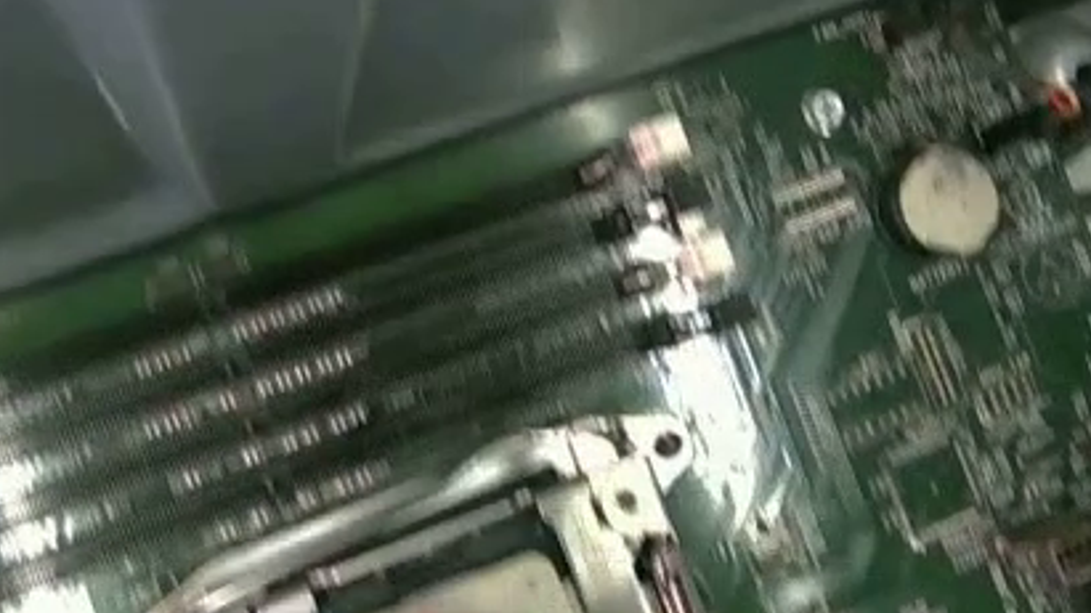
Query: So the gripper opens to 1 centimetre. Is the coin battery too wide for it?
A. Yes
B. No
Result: A.
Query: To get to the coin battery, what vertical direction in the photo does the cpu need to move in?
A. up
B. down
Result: A.
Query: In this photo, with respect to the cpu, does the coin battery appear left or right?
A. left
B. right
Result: B.
